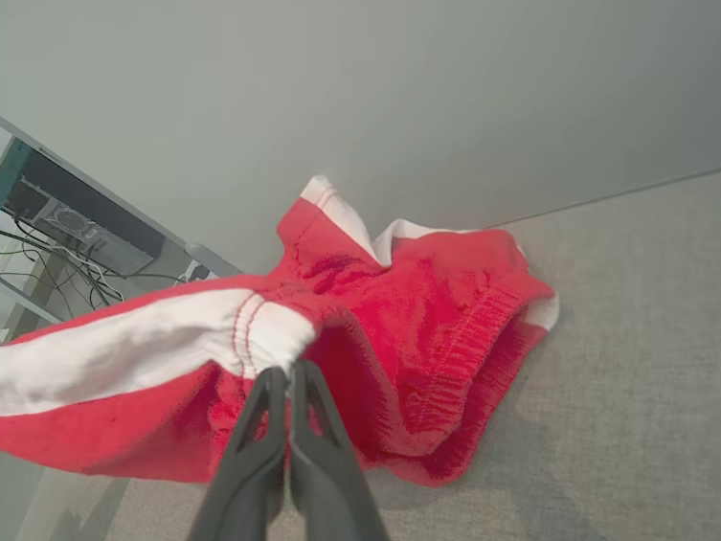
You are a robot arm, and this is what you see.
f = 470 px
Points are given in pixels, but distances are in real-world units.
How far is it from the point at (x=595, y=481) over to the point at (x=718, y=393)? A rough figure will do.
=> 0.05 m
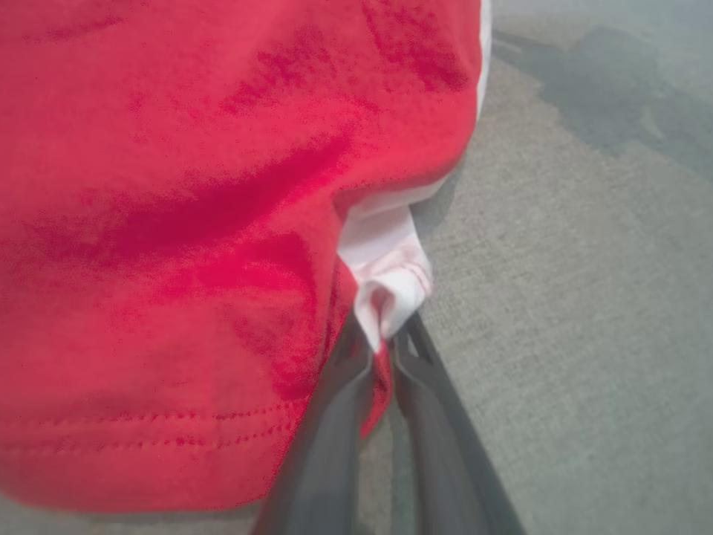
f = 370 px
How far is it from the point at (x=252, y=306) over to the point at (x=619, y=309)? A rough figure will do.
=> 0.12 m
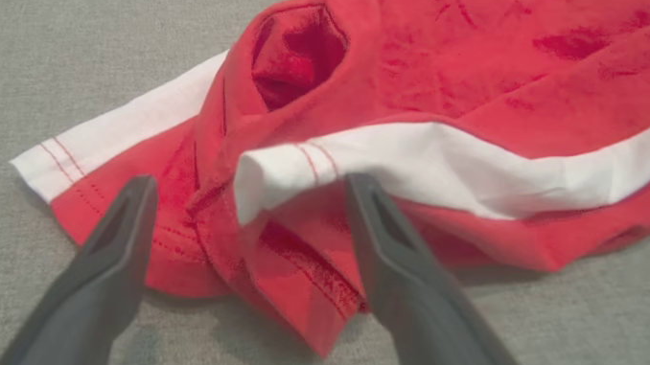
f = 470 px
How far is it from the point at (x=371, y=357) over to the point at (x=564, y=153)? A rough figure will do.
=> 0.11 m
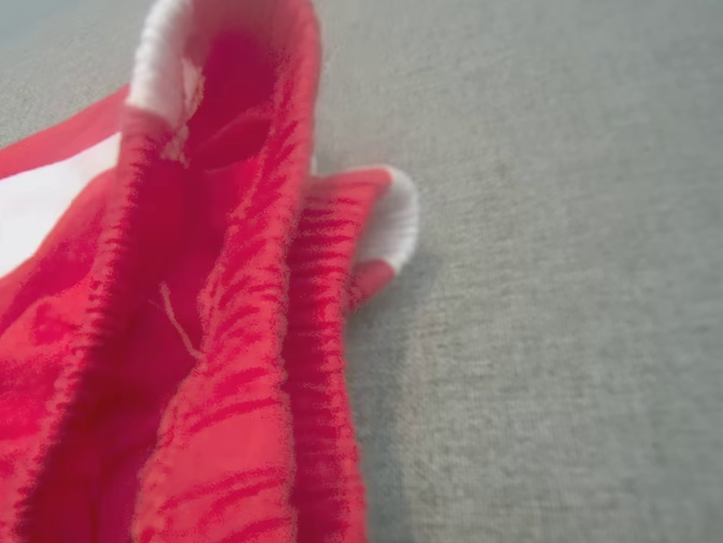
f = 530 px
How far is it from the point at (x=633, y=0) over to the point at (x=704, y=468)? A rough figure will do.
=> 0.10 m
